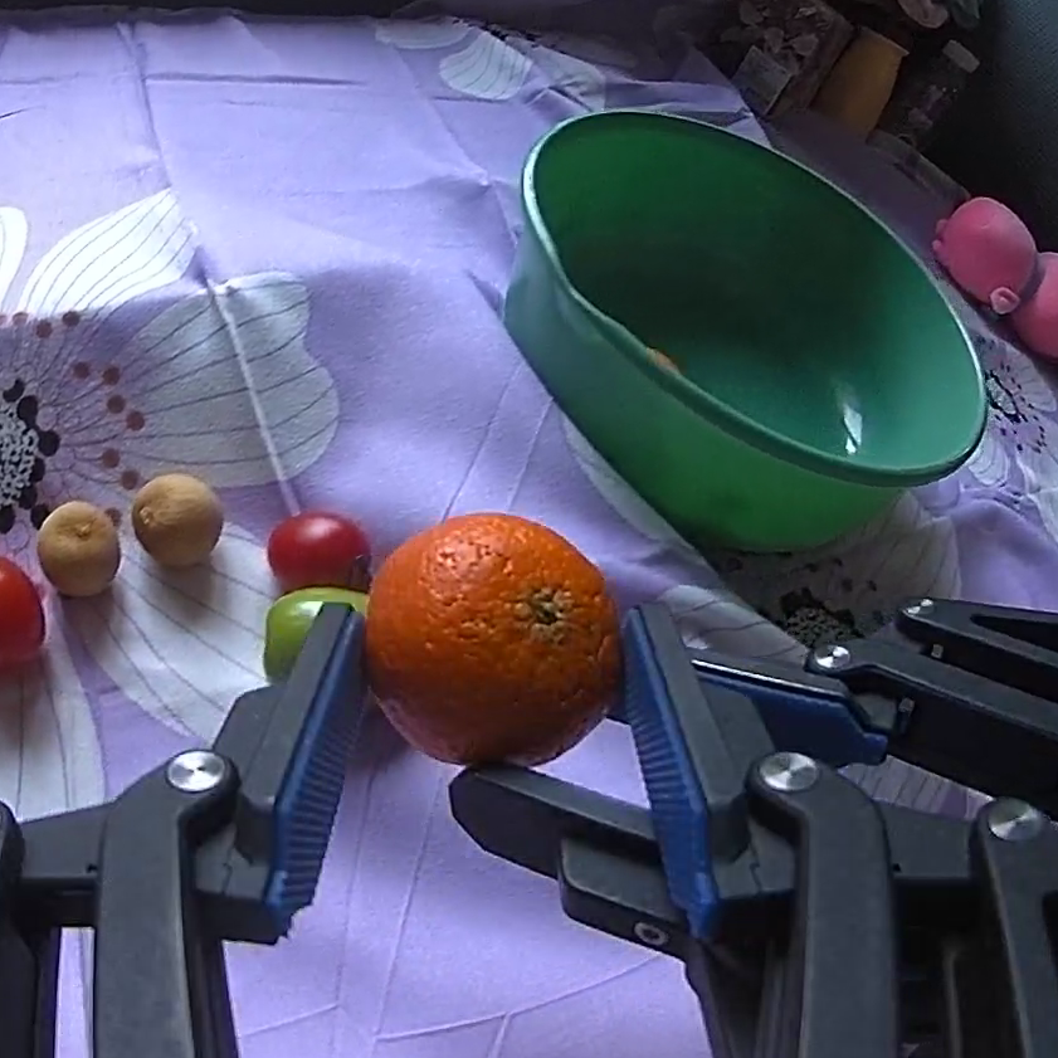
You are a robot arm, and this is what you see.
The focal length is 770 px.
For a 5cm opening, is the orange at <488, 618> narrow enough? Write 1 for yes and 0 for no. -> 1
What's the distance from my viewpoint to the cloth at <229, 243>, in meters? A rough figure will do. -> 0.27m
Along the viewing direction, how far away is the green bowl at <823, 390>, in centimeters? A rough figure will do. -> 35cm
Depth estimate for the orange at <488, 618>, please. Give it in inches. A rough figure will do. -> 4in
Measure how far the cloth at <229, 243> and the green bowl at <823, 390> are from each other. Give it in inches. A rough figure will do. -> 11in
